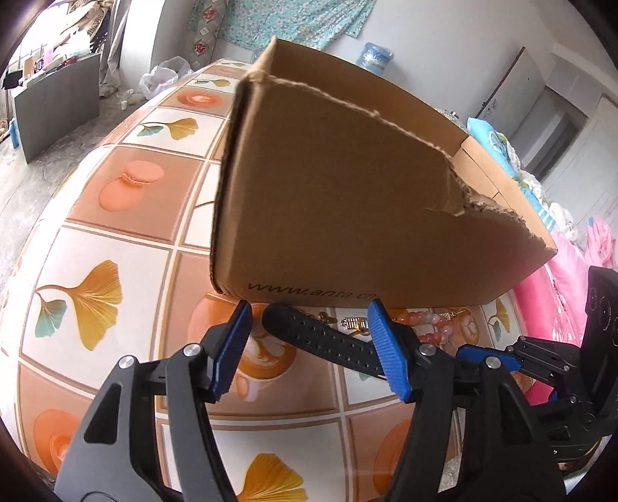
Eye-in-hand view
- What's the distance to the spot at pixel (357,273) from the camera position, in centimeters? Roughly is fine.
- 11cm
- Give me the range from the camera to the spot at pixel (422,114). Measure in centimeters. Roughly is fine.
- 26cm
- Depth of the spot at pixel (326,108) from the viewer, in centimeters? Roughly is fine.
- 5cm
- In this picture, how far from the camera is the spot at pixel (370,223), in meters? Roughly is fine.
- 0.08m
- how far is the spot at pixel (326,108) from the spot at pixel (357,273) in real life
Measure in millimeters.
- 81mm
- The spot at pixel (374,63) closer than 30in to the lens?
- No
